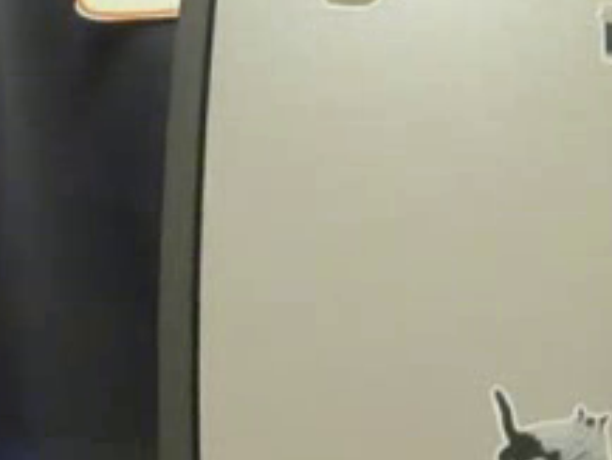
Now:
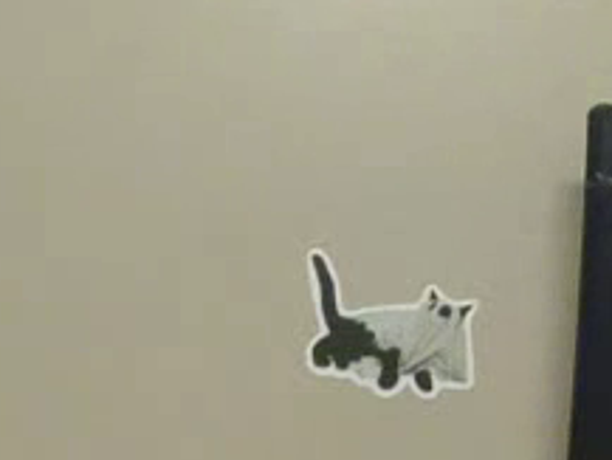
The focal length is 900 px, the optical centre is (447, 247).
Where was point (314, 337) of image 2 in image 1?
[499, 446]
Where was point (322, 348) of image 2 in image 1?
[505, 454]
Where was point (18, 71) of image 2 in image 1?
[257, 262]
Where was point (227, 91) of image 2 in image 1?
[419, 272]
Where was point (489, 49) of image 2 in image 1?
[605, 230]
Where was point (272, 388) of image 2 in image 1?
out of view
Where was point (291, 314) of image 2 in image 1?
[482, 431]
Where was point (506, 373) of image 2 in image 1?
out of view
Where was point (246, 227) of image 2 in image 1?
[443, 370]
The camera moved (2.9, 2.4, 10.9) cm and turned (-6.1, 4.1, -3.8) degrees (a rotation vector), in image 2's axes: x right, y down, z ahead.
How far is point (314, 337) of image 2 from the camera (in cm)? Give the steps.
Match in image 1: (499, 446)
Lens distortion: too large to triangulate
Depth ≈ 26.4 cm
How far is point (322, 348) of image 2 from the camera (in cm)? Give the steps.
Match in image 1: (505, 454)
Lens distortion: too large to triangulate
Depth ≈ 26.4 cm
